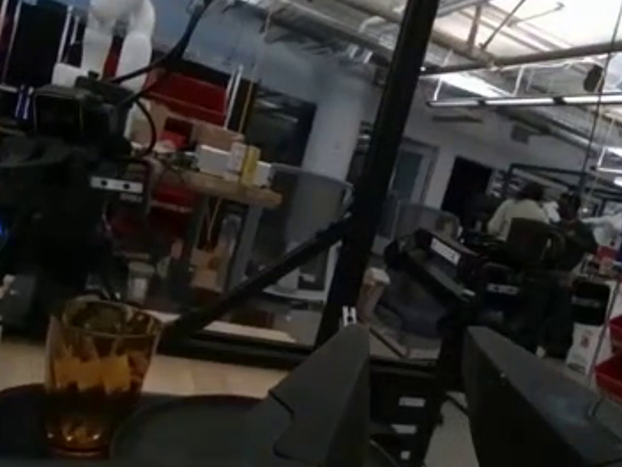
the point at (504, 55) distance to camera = 4.04 meters.
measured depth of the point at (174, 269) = 2.89 meters.
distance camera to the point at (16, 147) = 0.54 meters.
